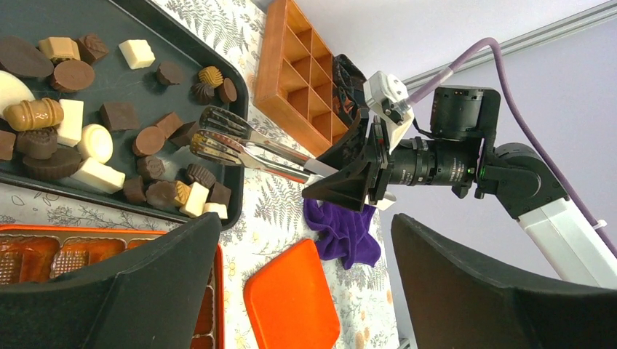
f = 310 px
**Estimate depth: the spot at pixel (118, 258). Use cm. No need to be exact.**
about 9 centimetres

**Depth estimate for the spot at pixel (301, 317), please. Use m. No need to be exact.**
about 0.47 metres

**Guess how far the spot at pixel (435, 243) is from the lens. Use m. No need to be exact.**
about 0.10 metres

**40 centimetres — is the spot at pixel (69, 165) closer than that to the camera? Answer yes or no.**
yes

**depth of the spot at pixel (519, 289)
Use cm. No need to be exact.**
about 6 centimetres

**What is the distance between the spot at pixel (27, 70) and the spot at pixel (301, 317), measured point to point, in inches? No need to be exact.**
about 17 inches

